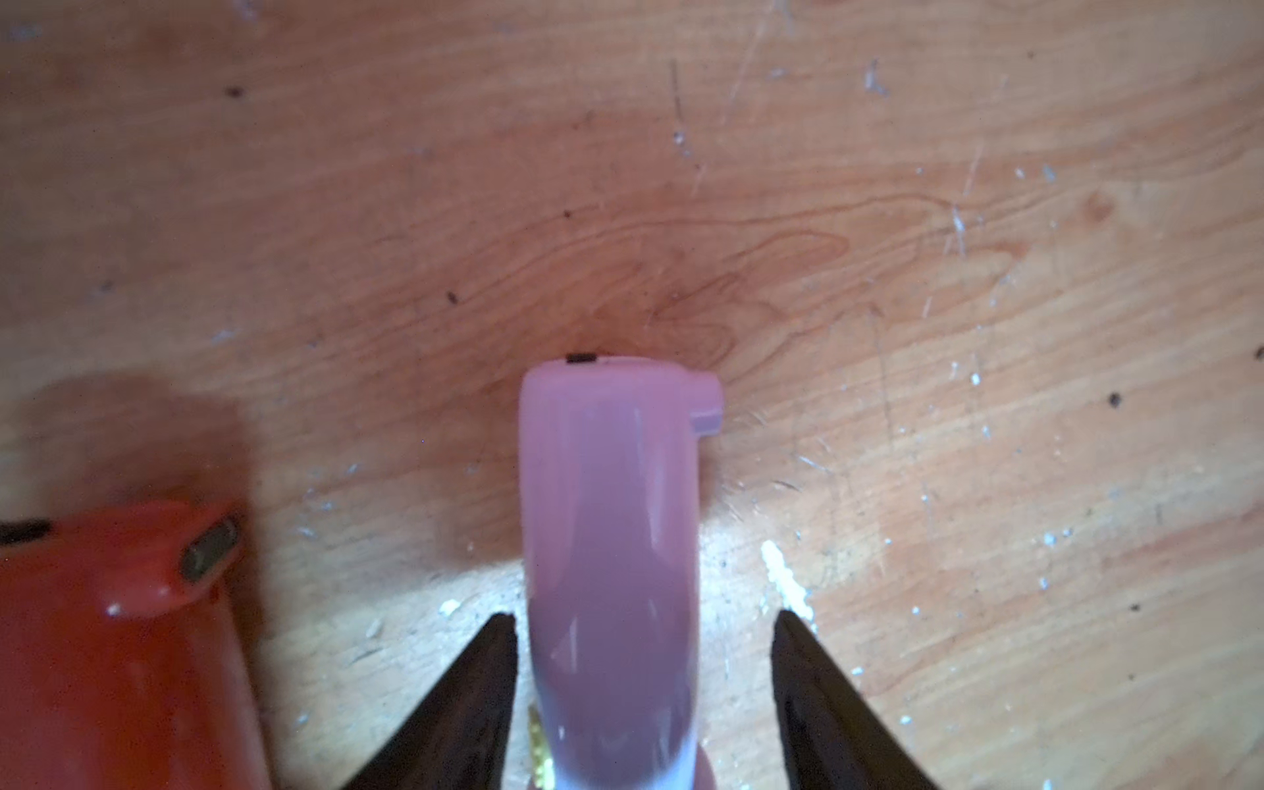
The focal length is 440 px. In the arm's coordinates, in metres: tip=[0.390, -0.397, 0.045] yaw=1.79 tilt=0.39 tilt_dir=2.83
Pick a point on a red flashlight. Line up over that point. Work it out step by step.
Red flashlight: at (116, 650)
Spot straight below the gripper: (640, 632)
Offset right in the image: about -0.091 m
Offset up in the image: about 0.010 m (measured in the arm's xy plane; from this camera angle, the point appears below the landing spot)
Image right, in the arm's axes = (cos(yaw), sin(yaw)) = (cos(1.79), sin(1.79)) = (-0.217, 0.976)
Image up, in the arm's axes = (-sin(yaw), cos(yaw)) = (-0.976, -0.217)
Move = offset right * image right + offset up * image up = -0.091 * (-0.217, 0.976) + 0.010 * (-0.976, -0.217) = (0.010, -0.091) m
New position = tip + move = (0.390, -0.397) + (0.010, -0.091) = (0.400, -0.488) m
Length of the move = sqrt(0.010^2 + (-0.091)^2) = 0.092 m
Lined up to begin with (within 0.02 m)? 0.092 >= 0.02, so no
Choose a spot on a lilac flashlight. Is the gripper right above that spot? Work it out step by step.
Lilac flashlight: at (610, 521)
Spot straight below the gripper: (640, 632)
Offset right in the image: about -0.007 m
Offset up in the image: about 0.028 m
Image right, in the arm's axes = (cos(yaw), sin(yaw)) = (cos(1.79), sin(1.79)) = (-0.217, 0.976)
Image up, in the arm's axes = (-sin(yaw), cos(yaw)) = (-0.976, -0.217)
Move = offset right * image right + offset up * image up = -0.007 * (-0.217, 0.976) + 0.028 * (-0.976, -0.217) = (-0.026, -0.013) m
New position = tip + move = (0.390, -0.397) + (-0.026, -0.013) = (0.364, -0.410) m
Length of the move = sqrt((-0.026)^2 + (-0.013)^2) = 0.029 m
Lined up (within 0.02 m)? 0.029 >= 0.02, so no
